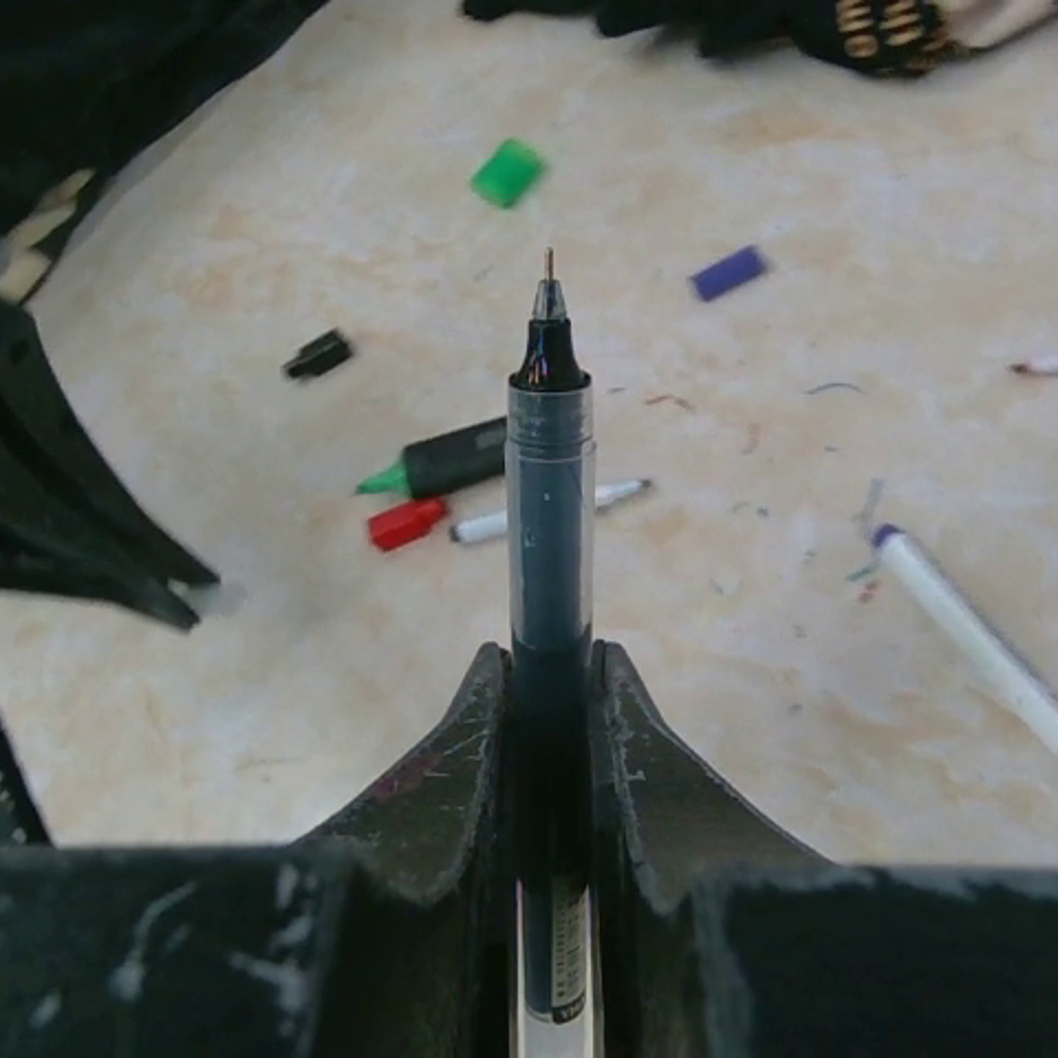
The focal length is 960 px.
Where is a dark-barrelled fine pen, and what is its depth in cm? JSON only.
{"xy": [549, 466], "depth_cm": 10.1}
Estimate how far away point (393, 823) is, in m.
0.080
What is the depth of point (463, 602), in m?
0.386
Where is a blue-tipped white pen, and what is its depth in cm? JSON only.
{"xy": [988, 651], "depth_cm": 30.2}
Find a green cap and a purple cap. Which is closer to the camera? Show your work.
Green cap: pixel (508, 175), depth ≈ 47.2 cm
Purple cap: pixel (728, 274), depth ≈ 40.5 cm
Comparison: 40.5 < 47.2
Answer: purple cap
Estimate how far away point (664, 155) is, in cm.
45.8
